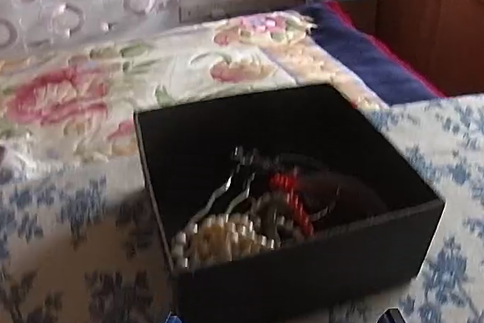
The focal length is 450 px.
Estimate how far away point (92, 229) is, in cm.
25.3
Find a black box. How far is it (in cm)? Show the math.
Position in the image: (186, 141)
Edges: (159, 230), (414, 170)
Apparent size = √((414 - 159)² + (230 - 170)²) = 262 px
Real size ≈ 14.1 cm
Depth = focal length × real size / apparent size = 450 × 14.1 / 262 = 24.2 cm
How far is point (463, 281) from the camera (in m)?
0.234
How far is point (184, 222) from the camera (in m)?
0.252
